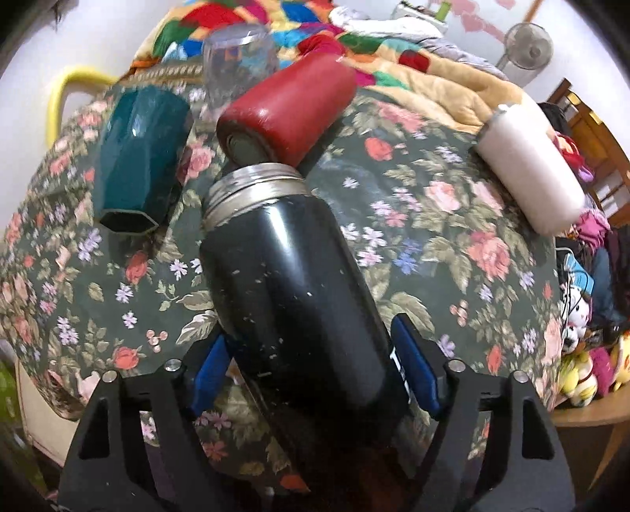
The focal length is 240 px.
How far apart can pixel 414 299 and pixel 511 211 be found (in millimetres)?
175

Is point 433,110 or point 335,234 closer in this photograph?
point 335,234

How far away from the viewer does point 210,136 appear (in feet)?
0.59

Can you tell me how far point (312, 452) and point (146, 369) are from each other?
4.33 inches

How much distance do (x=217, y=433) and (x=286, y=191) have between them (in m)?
0.14

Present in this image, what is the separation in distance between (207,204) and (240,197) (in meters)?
0.02

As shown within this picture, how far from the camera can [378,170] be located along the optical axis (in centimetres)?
18.2

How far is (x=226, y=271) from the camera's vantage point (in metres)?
0.08

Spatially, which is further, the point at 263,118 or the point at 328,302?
the point at 263,118

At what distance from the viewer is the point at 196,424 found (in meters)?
0.10

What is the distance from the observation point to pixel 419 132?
21.1 centimetres

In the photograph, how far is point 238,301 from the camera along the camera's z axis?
0.08 metres

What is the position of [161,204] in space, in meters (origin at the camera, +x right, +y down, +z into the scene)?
(-0.096, -0.031, 0.128)

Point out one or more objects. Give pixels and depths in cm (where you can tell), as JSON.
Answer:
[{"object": "red flask", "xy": [287, 106], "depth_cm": 12.3}, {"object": "black flask", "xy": [291, 287], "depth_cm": 8.0}, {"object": "clear glass", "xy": [236, 59]}, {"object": "white flask", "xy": [531, 166]}, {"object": "teal faceted cup", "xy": [138, 157], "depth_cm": 10.4}]

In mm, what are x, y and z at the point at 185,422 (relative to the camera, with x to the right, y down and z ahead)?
(-37, 48, 48)

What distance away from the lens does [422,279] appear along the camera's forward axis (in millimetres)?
155

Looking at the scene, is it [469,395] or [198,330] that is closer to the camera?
[469,395]

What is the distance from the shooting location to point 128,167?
10.0cm
